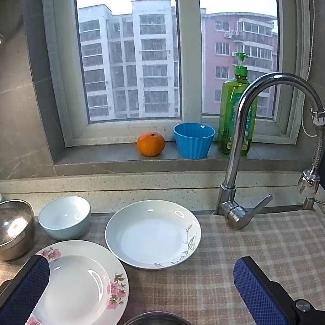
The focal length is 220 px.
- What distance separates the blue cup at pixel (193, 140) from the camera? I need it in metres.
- approximately 0.52 metres
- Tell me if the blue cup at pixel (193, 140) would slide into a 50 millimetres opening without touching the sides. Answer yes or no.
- no
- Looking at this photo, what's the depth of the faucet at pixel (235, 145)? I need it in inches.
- approximately 15 inches
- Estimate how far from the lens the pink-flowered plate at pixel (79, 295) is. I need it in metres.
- approximately 0.33 metres
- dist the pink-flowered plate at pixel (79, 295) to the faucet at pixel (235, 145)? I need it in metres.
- approximately 0.38 metres
